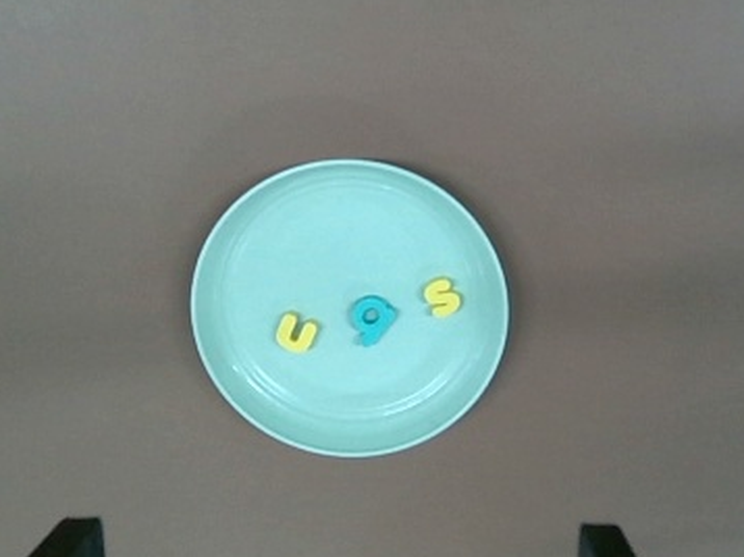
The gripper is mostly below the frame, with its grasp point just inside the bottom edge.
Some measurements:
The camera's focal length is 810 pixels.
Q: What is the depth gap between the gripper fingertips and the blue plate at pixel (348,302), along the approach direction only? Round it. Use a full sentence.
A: Along the gripper's pointing direction, the blue plate at pixel (348,302) lies ahead of the fingertips by 36 centimeters.
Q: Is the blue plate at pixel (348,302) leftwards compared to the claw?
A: Yep
